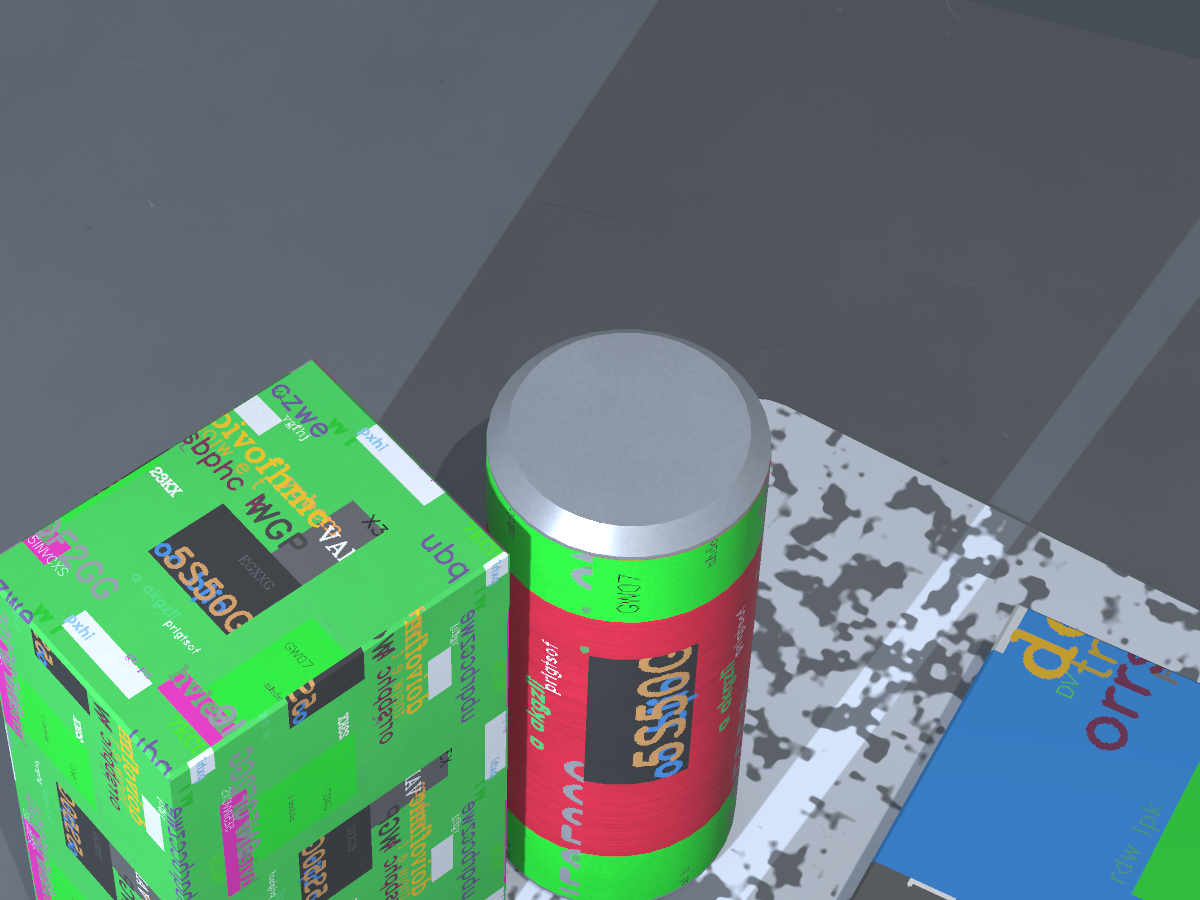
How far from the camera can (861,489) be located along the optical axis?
0.877m

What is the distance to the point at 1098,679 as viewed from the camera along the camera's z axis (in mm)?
759

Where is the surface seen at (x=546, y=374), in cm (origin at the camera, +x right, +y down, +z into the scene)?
(-1.0, -1.4, 72.5)

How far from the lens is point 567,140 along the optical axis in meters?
0.938

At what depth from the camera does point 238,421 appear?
721 millimetres

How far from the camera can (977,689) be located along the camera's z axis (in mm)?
757

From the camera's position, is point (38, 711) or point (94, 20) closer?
point (38, 711)

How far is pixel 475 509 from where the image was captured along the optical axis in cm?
87.2

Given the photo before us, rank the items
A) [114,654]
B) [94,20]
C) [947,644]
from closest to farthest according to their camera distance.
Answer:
[114,654], [947,644], [94,20]

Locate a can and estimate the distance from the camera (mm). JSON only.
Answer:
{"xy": [626, 606], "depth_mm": 718}

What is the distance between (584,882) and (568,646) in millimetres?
85

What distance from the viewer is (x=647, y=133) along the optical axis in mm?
940

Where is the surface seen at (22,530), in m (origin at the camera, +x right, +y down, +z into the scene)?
(-0.129, 0.018, 0.865)

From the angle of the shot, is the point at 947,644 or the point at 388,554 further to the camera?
the point at 947,644

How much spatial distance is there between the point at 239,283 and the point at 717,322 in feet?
0.369

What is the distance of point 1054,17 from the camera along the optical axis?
1924 mm

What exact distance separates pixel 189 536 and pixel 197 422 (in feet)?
0.596

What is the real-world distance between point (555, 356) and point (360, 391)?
17.0 cm
